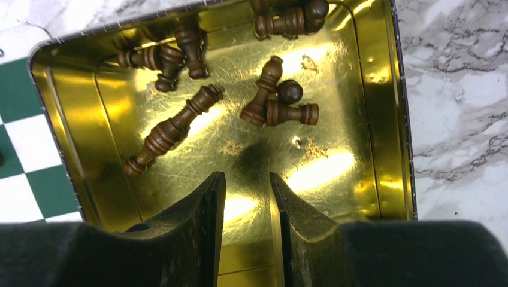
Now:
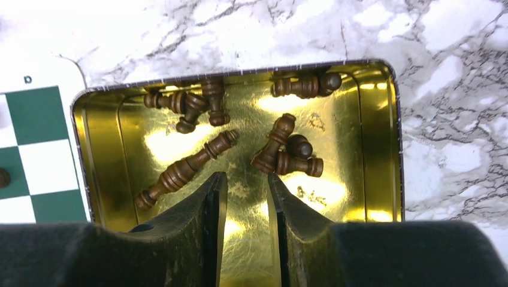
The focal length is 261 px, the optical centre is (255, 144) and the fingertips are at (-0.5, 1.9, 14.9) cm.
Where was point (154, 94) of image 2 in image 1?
[126, 52]
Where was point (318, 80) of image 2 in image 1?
[303, 11]
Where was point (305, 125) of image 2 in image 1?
[296, 69]
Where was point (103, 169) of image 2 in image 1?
[83, 139]
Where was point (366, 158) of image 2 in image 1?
[368, 101]
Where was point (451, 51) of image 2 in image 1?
out of view
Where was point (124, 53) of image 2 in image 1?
[93, 11]
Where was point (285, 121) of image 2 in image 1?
[271, 65]
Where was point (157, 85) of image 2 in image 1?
[118, 32]
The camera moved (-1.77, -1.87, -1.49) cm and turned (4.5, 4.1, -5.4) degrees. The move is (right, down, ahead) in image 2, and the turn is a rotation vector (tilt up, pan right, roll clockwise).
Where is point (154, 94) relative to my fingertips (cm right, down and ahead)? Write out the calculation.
In image 1: (126, 52)
Lens distortion: small
Without the rotation = (126, 52) rotated by (-4.5, -4.1, 5.4) degrees = (114, 59)
Shift in x = 114 − 154 = -40 px
Pixels from centre = 114 − 255 = -141 px
Depth = (focal length × move right − pixels from centre × move ahead) / shift = (261 × (-1.77) − (-141) × (-1.49)) / (-40) = (-461.97 − 210.09) / (-40) = -672.06 / (-40) = 16.8 cm
Right of the camera = (x − centre x) × depth / focal length = (154 − 255) × 16.8 / 261 = -6.5 cm
Down from the camera = (y − centre y) × depth / focal length = (94 − 144) × 16.8 / 261 = -3.2 cm
From the fingertips = (right, down, depth) − fingertips = (-6.5, -3.2, 16.8) − (-0.5, 1.9, 14.9) = (-6.0, -5.1, 1.9) cm
If I closed now, would that point be between the fingertips? no
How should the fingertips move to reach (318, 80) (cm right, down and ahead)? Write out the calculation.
In image 1: (303, 11)
Lens distortion: small
Without the rotation = (303, 11) rotated by (-4.5, -4.1, 5.4) degrees = (293, 41)
Shift in y = 41 − 80 = -39 px
Pixels from centre = 41 − 144 = -103 px
Depth = (focal length × move down − pixels from centre × move ahead) / shift = (261 × (-1.87) − (-103) × (-1.49)) / (-39) = (-488.07 − 153.47) / (-39) = -641.54 / (-39) = 16.4 cm
Right of the camera = (x − centre x) × depth / focal length = (318 − 255) × 16.4 / 261 = 4.0 cm
Down from the camera = (y − centre y) × depth / focal length = (80 − 144) × 16.4 / 261 = -4.0 cm
From the fingertips = (right, down, depth) − fingertips = (4.0, -4.0, 16.4) − (-0.5, 1.9, 14.9) = (4.5, -5.9, 1.5) cm
If I closed now, would that point be between the fingertips? no
